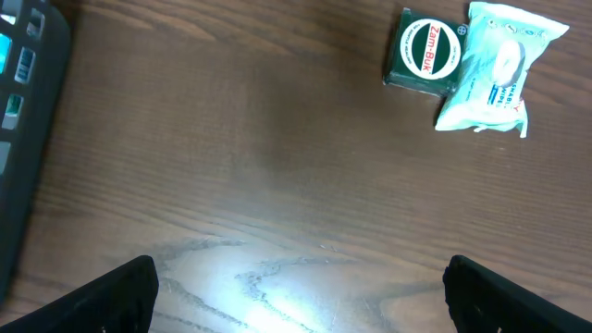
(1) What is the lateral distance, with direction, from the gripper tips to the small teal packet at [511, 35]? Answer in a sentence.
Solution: In the left-right direction, the small teal packet at [511, 35] is displaced from the claw by 0.187 m to the right.
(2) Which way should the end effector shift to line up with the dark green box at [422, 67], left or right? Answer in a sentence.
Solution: Relative to my fingers, the dark green box at [422, 67] is on my right.
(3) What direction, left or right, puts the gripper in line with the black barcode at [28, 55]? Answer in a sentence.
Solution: Relative to the gripper, the black barcode at [28, 55] is on the left.
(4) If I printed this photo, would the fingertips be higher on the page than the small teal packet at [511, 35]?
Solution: No.
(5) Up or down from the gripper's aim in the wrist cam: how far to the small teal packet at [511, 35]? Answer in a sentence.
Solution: The gripper's vertical error to the small teal packet at [511, 35], expressed in its own frame, is 0.061 m up.
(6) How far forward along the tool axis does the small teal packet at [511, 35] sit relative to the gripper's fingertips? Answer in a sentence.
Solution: For the fingertips to be even with the small teal packet at [511, 35], the arm must advance 0.216 m.
